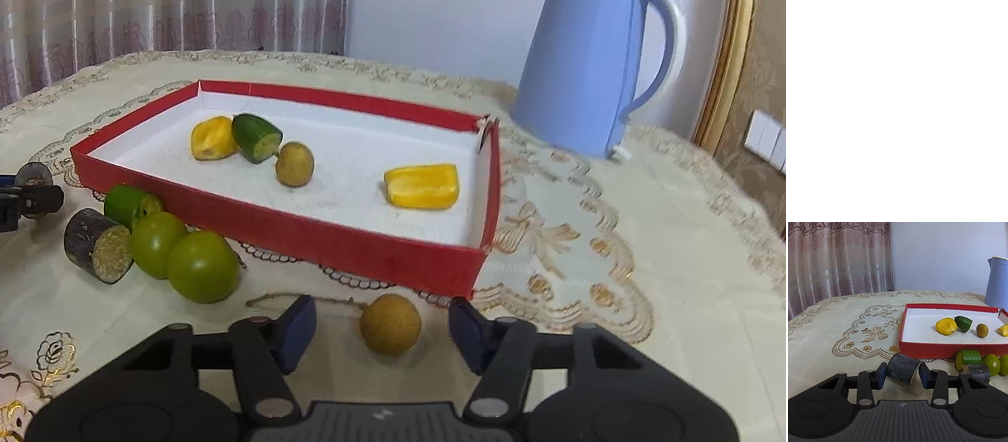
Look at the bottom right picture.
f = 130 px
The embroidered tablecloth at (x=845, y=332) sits 30.4 cm from the camera.
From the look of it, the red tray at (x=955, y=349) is 18.3 cm from the camera.
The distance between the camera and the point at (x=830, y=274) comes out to 76.8 cm.
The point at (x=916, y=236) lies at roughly 99.2 cm from the camera.
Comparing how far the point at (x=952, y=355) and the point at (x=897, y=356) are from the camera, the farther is the point at (x=952, y=355).
